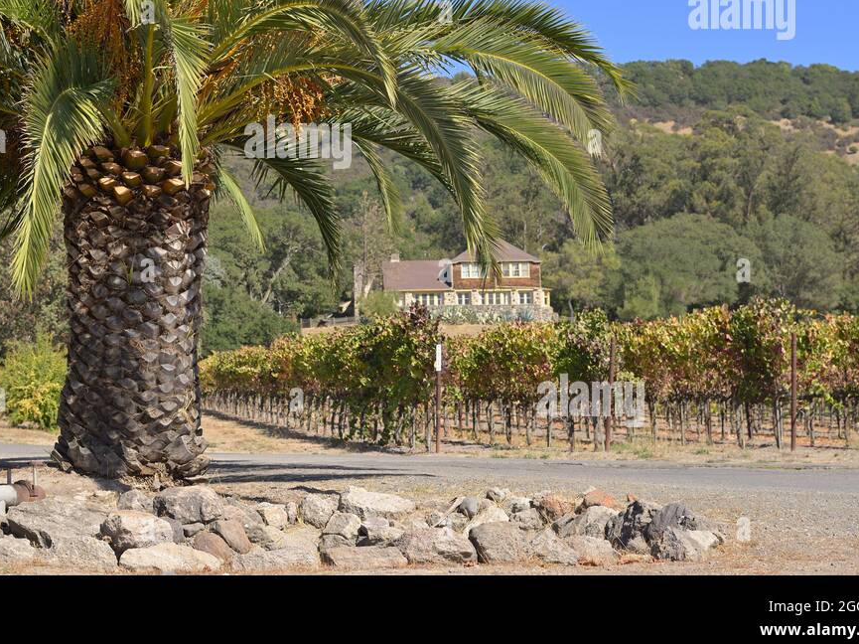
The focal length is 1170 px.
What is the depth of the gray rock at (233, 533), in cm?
978.9
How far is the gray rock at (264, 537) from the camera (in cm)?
1010.9
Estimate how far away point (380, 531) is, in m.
10.117
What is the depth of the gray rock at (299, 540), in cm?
1032.8
